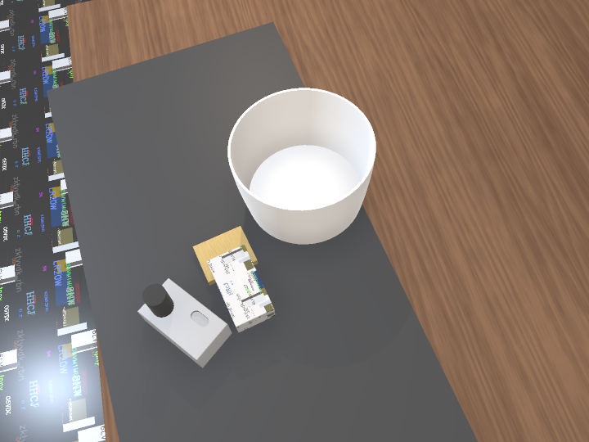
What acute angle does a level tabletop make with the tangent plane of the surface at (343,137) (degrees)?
83
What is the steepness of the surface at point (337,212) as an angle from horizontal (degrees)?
86
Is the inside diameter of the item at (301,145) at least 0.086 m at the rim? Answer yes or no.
yes
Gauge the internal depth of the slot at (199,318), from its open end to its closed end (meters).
0.004
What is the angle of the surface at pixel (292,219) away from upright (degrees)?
4
